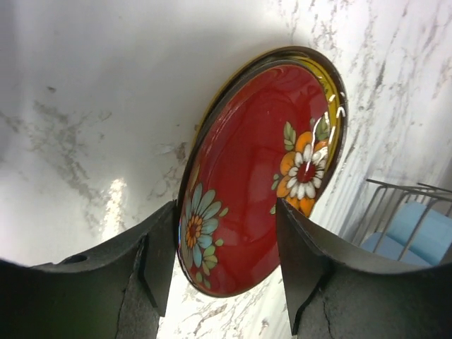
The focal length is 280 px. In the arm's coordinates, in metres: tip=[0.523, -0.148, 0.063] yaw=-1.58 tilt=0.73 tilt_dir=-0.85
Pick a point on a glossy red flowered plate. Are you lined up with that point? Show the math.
Glossy red flowered plate: pixel (260, 162)
Where the gripper would land if it went straight down: (206, 189)
Error right in the image ≈ 0.049 m
Error up in the image ≈ 0.003 m
Image right, in the arm's axes = (cos(yaw), sin(yaw)) = (cos(-1.58), sin(-1.58)) = (-0.009, -1.000)
Image up, in the arm's axes = (-sin(yaw), cos(yaw)) = (1.000, -0.009)
Move = error right × image right + error up × image up = 0.049 × (-0.009, -1.000) + 0.003 × (1.000, -0.009) = (0.003, -0.049) m
Goal = tip + move = (0.523, -0.148) + (0.003, -0.049) = (0.526, -0.197) m
Length of the move = √(0.003² + (-0.049)²) = 0.049 m
Lined up (within 0.02 m)? 0.049 ≥ 0.02, so no
